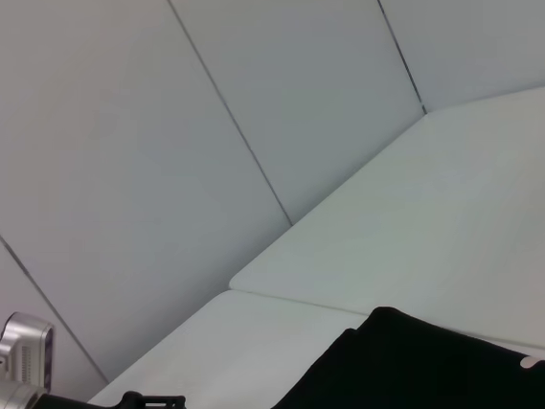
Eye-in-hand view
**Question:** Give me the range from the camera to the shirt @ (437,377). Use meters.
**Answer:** 0.493 m

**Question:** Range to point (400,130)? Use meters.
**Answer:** 1.133 m

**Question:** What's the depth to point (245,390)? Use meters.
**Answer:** 0.629 m

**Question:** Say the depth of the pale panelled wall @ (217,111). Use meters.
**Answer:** 0.939 m

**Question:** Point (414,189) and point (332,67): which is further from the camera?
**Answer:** point (332,67)

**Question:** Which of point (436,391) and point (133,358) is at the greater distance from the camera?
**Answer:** point (133,358)

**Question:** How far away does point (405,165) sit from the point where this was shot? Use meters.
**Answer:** 0.976 m

